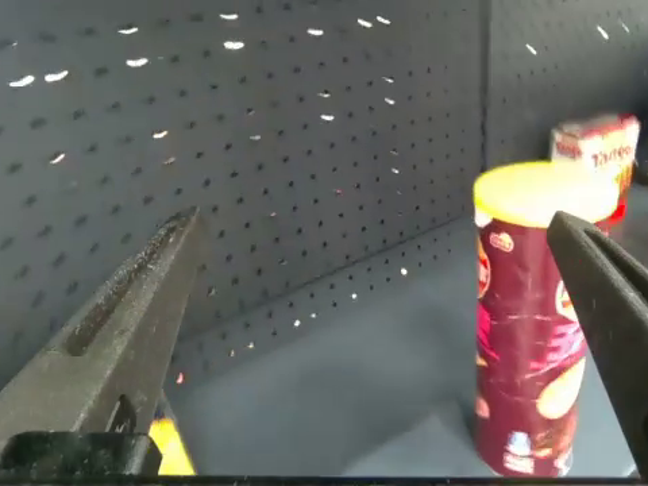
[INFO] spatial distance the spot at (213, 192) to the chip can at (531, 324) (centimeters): 26
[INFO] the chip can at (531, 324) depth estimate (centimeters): 24
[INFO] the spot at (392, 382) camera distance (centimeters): 39
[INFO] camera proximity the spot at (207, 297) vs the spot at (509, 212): spot at (509, 212)
